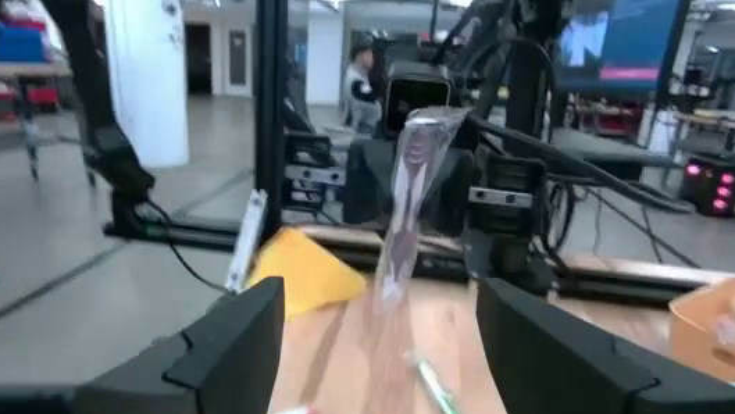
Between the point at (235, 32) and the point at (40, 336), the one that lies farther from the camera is the point at (235, 32).
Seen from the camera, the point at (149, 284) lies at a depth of 2.35 m.
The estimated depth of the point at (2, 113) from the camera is 3.97 m.
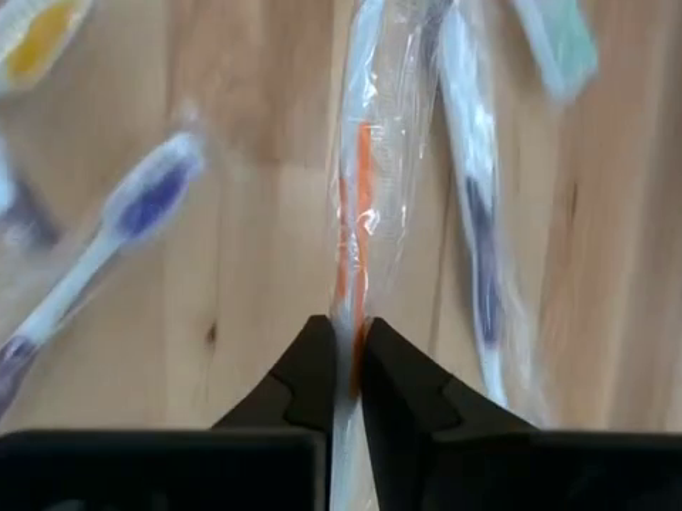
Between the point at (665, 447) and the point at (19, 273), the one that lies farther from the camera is the point at (19, 273).
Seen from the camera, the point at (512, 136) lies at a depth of 0.16 m.
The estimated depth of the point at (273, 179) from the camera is 0.13 m.
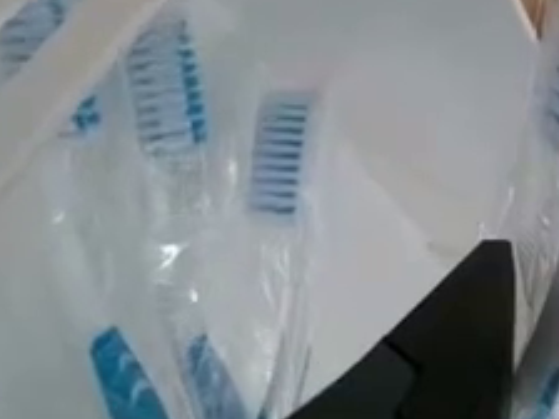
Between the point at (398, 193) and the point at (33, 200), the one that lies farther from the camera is the point at (398, 193).
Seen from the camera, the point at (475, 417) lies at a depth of 0.06 m.
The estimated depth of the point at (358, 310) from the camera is 0.24 m.
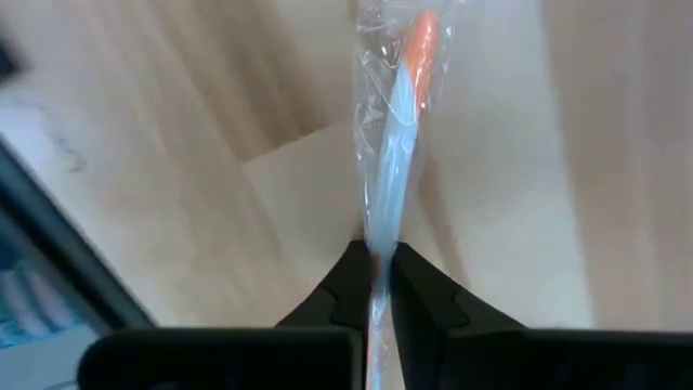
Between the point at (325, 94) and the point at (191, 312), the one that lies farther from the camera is the point at (191, 312).
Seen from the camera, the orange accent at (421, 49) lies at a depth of 0.09 m.
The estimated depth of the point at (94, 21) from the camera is 0.08 m.
